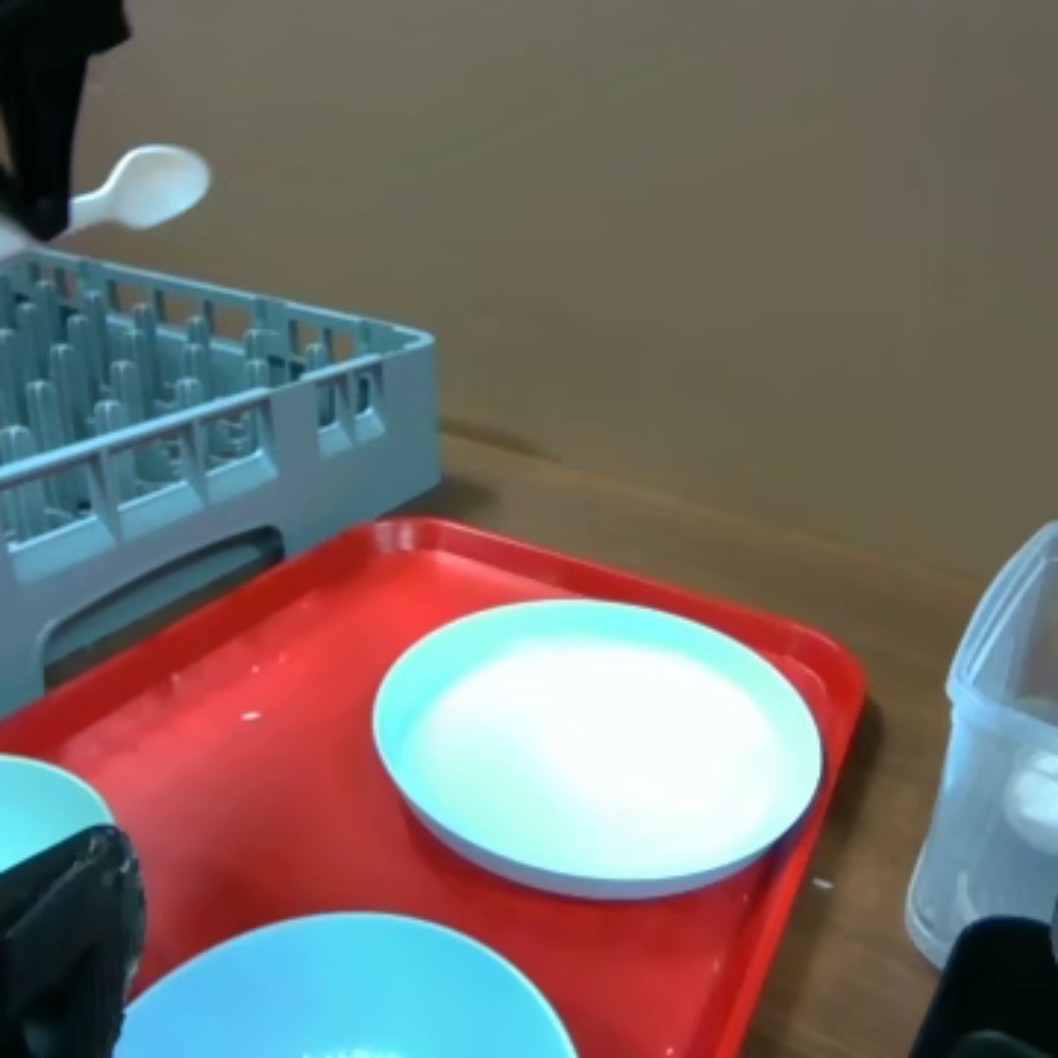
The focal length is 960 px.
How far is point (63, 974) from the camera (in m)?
0.08
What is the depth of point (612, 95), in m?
0.60
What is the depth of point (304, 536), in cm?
54.0
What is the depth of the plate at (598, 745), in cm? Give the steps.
True size ~ 18.2 cm
Edge pixels: (374, 718), (819, 781)
Size in pixels = sqrt((819 - 374)**2 + (781 - 718)**2) = 449 px
Depth = focal length * true size / size in pixels = 960 * 18.2 / 449 = 38.9 cm
